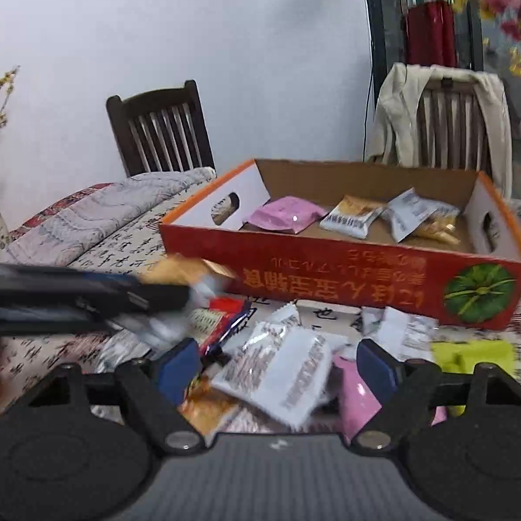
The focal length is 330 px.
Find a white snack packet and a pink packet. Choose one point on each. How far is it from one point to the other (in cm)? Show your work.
White snack packet: pixel (279, 373), depth ≈ 17.1 cm
Pink packet: pixel (291, 215), depth ≈ 39.0 cm
Offset across the image ≈ 12.1 cm
Depth offset = 39.0 - 17.1 = 21.9 cm
Total distance = √(offset across the image² + depth offset²) = √(12.1² + 21.9²) = 25.0 cm
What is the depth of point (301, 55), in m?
1.47
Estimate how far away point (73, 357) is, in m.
0.24
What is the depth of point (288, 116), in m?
1.66
